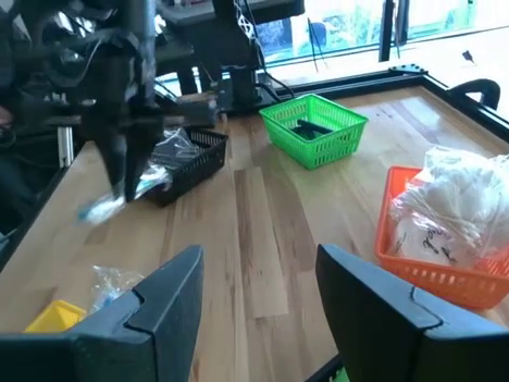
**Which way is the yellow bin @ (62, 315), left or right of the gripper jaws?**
Pretty sure it's left.

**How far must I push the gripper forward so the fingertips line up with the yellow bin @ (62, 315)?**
Approx. 0.160 m.

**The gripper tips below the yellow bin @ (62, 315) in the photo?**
No.

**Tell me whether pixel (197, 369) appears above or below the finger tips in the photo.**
Pixel (197, 369) appears below the finger tips in the photo.

